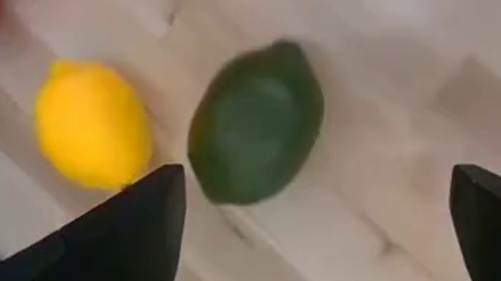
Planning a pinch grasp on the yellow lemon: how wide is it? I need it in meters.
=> The yellow lemon is approximately 0.051 metres in width.
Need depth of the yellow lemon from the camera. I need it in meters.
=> The depth at the yellow lemon is 0.236 metres.
